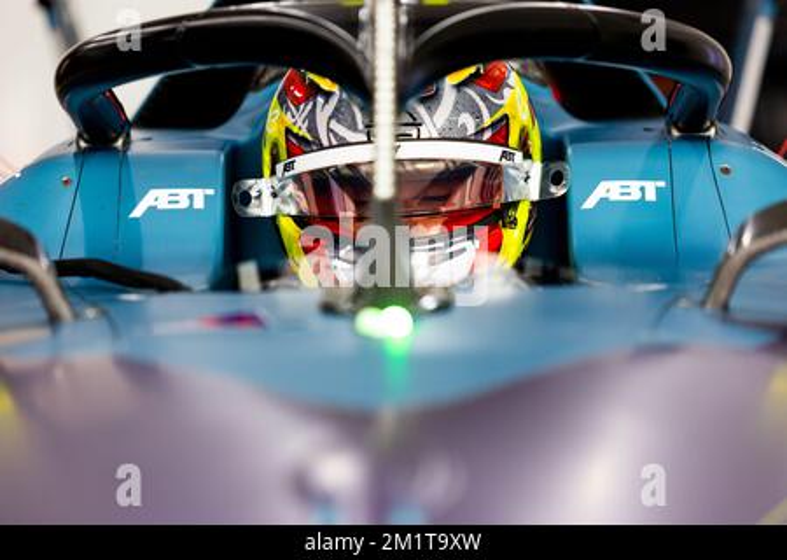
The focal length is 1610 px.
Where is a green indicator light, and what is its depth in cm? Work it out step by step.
Position in the image: (383, 322)
Endpoints: (355, 322), (411, 322)
Apparent span = 411 - 355 = 56 px
Physical span ≈ 3.7 cm
Depth = focal length · physical span / apparent span = 1610 · 3.7 / 56 = 106.4 cm
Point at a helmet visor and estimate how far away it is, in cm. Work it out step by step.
Position in the image: (415, 179)
Endpoints: (233, 193), (565, 172)
Apparent span = √((565 - 233)² + (193 - 172)²) = 333 px
Physical span ≈ 29.5 cm
Depth = focal length · physical span / apparent span = 1610 · 29.5 / 333 = 142.6 cm
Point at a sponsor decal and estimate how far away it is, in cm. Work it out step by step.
Position in the image: (172, 200)
Endpoints: (128, 216), (214, 193)
Apparent span = √((214 - 128)² + (216 - 193)²) = 89 px
Physical span ≈ 8.8 cm
Depth = focal length · physical span / apparent span = 1610 · 8.8 / 89 = 159.2 cm
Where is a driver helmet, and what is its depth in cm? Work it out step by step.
Position in the image: (424, 174)
Endpoints: (263, 174), (539, 167)
Apparent span = √((539 - 263)² + (174 - 167)²) = 276 px
Physical span ≈ 24.9 cm
Depth = focal length · physical span / apparent span = 1610 · 24.9 / 276 = 145.2 cm
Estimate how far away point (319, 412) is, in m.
0.974
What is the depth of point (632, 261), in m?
1.516
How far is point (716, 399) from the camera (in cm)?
100.8
